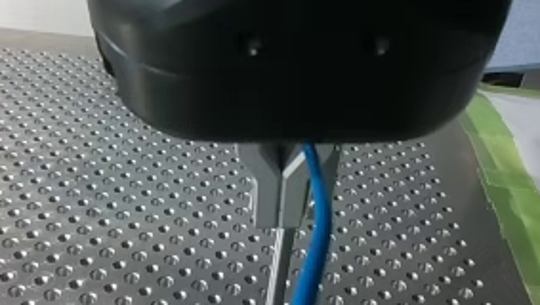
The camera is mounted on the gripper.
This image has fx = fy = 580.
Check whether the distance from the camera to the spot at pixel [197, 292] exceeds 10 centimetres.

yep

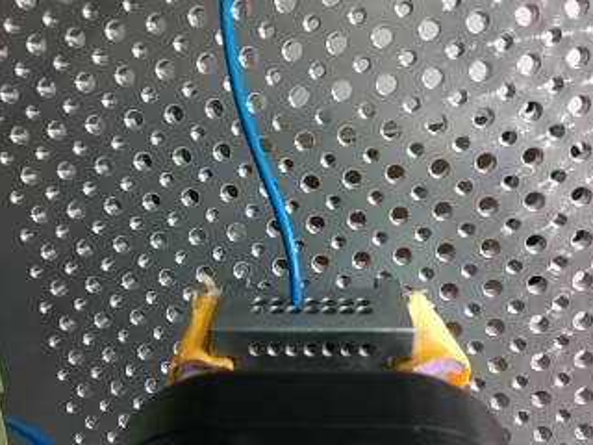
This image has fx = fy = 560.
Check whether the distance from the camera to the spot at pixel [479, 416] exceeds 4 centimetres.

yep

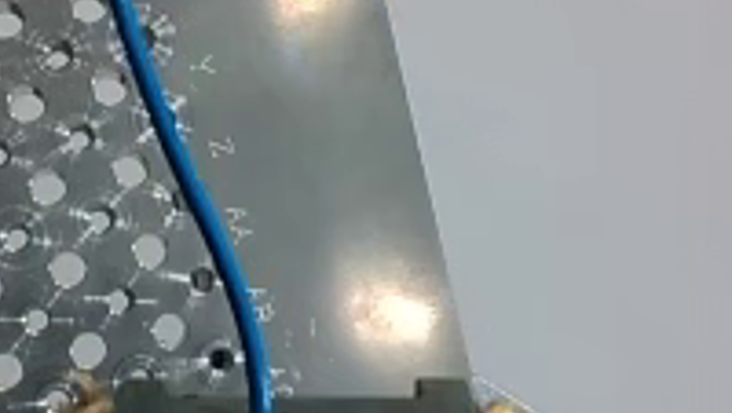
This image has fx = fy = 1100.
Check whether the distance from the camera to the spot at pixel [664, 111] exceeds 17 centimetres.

yep

